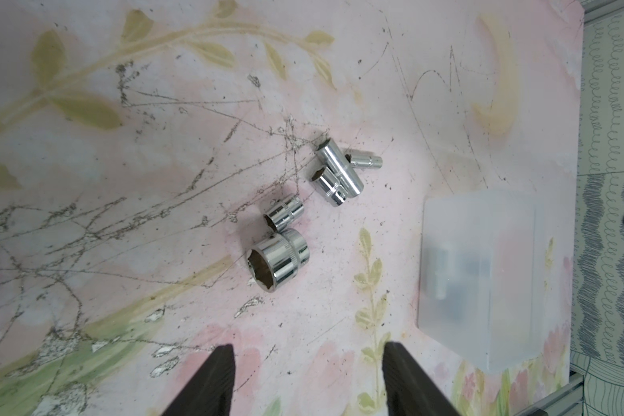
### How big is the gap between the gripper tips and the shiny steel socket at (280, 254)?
The gap is 7.6 cm.

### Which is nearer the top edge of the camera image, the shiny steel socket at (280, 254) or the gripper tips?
The shiny steel socket at (280, 254) is nearer the top of the camera image than the gripper tips.

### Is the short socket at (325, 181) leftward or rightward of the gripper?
Right, no doubt.

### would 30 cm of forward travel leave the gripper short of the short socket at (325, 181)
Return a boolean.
False

